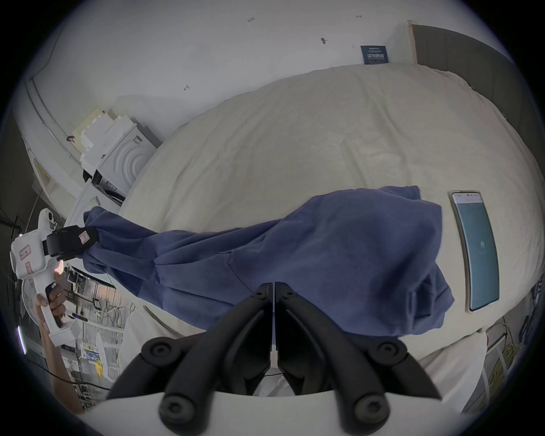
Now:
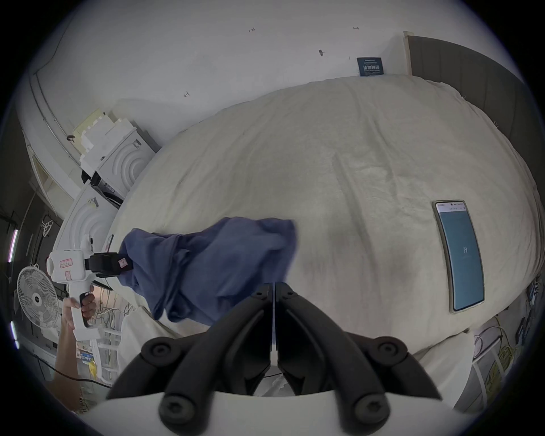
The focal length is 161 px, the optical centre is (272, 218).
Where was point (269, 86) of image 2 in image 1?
[271, 76]
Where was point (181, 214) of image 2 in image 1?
[181, 208]
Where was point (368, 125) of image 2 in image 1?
[376, 111]
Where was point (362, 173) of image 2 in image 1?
[373, 159]
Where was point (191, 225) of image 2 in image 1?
[191, 220]
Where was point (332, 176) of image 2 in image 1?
[342, 163]
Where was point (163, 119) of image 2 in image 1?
[163, 114]
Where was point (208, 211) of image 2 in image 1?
[208, 204]
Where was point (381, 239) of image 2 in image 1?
hidden
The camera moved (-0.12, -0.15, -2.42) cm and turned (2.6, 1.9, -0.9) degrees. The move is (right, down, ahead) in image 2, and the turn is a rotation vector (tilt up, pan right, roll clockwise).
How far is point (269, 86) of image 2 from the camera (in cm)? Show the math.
Same point in image 1: (271, 76)
Lens distortion: too large to triangulate
Depth by eye ≈ 83.0 cm
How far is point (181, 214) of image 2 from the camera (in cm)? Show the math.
Same point in image 1: (181, 208)
Lens distortion: too large to triangulate
Depth by eye ≈ 36.9 cm
